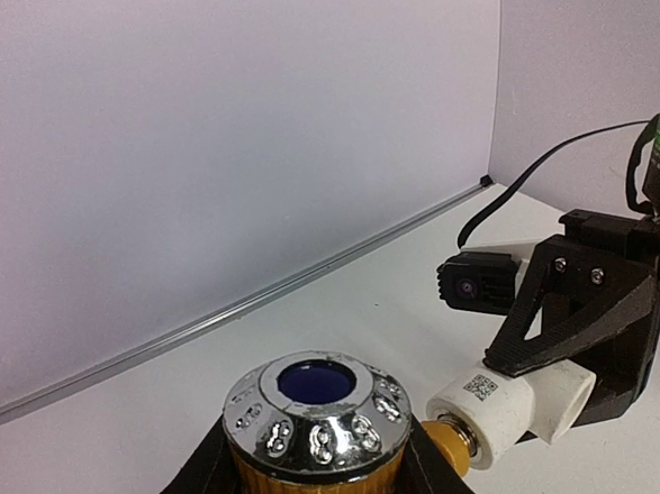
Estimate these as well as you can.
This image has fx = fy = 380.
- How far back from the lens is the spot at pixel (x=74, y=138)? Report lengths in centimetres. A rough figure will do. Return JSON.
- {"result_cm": 34}
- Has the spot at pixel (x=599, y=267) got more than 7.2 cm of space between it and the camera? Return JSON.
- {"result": true}
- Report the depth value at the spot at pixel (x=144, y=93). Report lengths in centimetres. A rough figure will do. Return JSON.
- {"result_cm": 36}
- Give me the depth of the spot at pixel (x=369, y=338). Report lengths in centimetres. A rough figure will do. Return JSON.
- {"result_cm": 47}
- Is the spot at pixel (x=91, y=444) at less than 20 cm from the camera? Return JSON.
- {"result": false}
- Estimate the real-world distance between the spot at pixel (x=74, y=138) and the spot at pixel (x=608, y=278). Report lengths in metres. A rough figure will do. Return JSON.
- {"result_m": 0.46}
